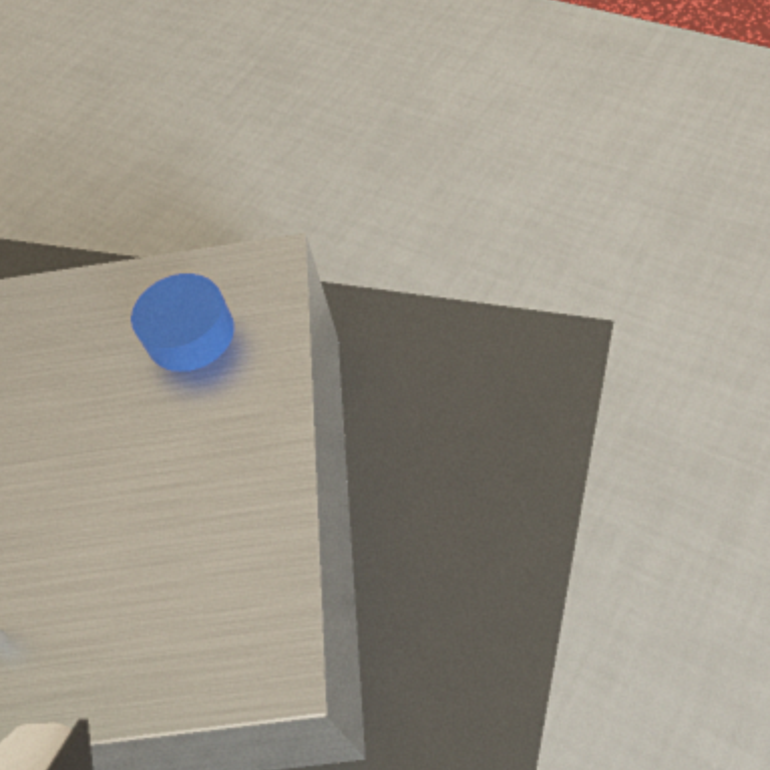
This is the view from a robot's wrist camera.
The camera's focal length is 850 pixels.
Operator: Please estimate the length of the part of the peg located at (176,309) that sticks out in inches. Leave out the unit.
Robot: 0.4
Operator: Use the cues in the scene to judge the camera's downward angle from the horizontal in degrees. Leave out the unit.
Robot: 56
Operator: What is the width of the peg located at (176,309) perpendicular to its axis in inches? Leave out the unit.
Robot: 0.9
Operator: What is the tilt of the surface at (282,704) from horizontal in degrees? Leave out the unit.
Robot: 0
